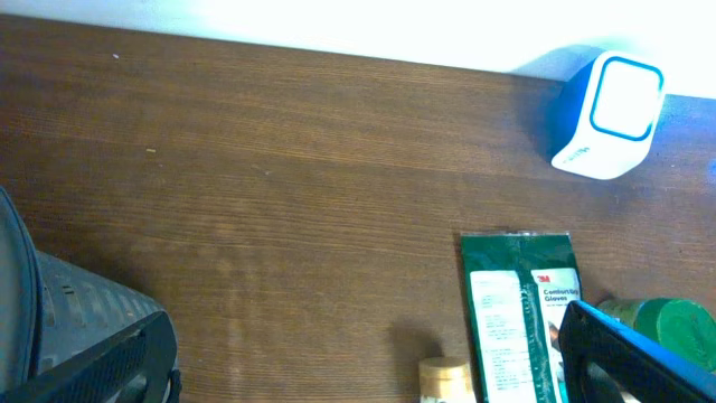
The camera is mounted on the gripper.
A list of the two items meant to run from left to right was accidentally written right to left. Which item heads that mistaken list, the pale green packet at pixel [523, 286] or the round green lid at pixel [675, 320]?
The round green lid
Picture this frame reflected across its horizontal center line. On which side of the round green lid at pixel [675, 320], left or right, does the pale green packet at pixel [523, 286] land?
Left
